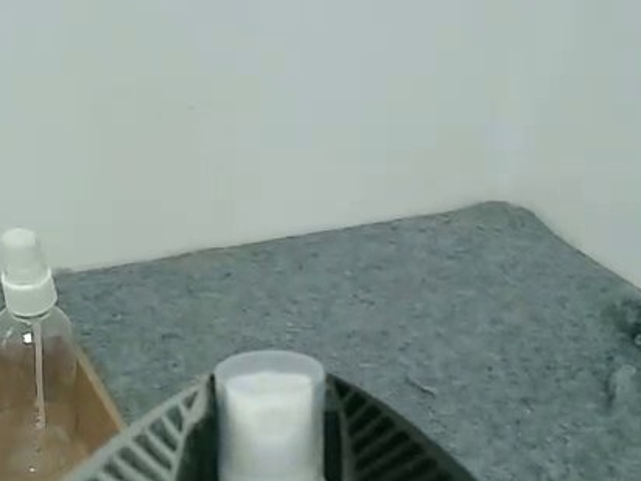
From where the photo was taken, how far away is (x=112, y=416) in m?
0.391

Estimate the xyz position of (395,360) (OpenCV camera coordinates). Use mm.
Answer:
(57, 91, 527)

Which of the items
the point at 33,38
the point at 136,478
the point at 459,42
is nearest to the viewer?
the point at 136,478

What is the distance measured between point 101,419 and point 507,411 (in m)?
0.283

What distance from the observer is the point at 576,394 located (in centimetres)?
53.2

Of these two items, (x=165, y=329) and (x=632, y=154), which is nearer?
(x=165, y=329)

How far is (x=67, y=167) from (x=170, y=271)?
112mm

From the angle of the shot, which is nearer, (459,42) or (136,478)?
(136,478)

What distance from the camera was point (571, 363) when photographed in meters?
0.561

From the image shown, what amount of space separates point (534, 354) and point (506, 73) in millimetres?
300

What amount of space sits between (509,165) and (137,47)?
1.488 feet

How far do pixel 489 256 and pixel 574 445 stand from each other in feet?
0.743

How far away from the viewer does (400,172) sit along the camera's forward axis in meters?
0.709

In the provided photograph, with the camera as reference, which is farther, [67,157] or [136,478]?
[67,157]

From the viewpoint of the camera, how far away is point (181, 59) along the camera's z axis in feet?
1.718

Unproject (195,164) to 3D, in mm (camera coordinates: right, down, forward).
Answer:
(-103, -62, 576)

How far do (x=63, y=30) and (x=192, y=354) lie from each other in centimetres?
23.3

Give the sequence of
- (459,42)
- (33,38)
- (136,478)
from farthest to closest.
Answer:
(459,42) → (33,38) → (136,478)

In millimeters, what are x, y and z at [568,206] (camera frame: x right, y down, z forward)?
(270, -37, 774)

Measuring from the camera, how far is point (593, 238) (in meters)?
0.755

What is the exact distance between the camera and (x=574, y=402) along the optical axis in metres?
0.524

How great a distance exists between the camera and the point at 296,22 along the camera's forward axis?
0.559 meters

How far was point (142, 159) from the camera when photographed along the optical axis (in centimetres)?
55.0
